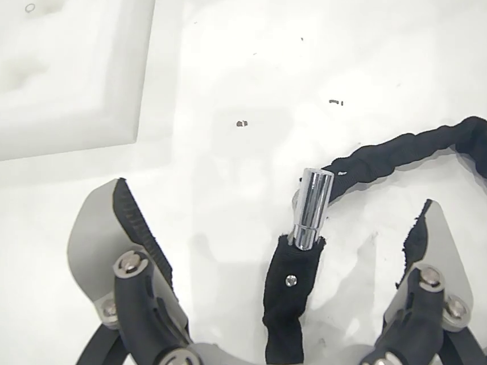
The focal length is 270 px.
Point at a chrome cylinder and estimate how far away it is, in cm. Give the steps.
Position in the image: (312, 208)
Edge pixels: (298, 249), (319, 169)
Span in the image = √((319 - 298)² + (249 - 169)²) = 83 px
Real span ≈ 4.9 cm
Depth = focal length · real span / span in the image = 270 · 4.9 / 83 = 15.9 cm
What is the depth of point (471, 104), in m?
0.218
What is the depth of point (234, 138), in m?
0.221
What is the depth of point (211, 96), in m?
0.237
